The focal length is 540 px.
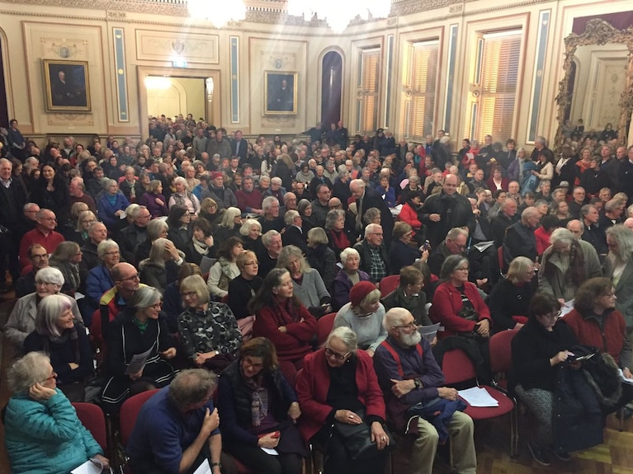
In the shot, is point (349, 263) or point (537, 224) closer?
point (349, 263)

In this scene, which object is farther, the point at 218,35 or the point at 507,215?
the point at 218,35

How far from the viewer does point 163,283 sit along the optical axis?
486cm

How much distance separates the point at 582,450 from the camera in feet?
13.0

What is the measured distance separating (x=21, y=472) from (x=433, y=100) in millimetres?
12411

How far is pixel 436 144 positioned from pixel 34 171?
27.1ft

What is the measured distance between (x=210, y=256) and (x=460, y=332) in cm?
268

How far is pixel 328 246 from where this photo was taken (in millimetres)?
6098

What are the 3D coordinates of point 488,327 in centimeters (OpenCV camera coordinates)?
(139, 73, 438)

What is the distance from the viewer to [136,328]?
11.9 ft

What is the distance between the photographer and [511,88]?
11.4 meters

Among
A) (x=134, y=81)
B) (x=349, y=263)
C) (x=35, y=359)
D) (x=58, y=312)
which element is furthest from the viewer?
(x=134, y=81)

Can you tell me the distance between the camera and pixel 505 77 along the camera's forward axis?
11520 millimetres

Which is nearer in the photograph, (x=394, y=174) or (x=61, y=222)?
(x=61, y=222)

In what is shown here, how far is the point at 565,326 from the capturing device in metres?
4.01

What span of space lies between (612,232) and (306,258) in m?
2.88

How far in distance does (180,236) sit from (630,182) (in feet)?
22.8

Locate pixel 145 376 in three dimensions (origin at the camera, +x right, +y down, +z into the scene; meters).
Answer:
(-1.16, 0.95, 3.67)

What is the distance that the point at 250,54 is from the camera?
53.8ft

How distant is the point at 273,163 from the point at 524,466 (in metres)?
9.55

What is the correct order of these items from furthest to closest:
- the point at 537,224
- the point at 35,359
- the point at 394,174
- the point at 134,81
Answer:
1. the point at 134,81
2. the point at 394,174
3. the point at 537,224
4. the point at 35,359

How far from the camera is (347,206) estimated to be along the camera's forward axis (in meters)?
7.76

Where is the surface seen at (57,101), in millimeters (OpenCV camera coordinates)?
(-6882, -3595, 14372)
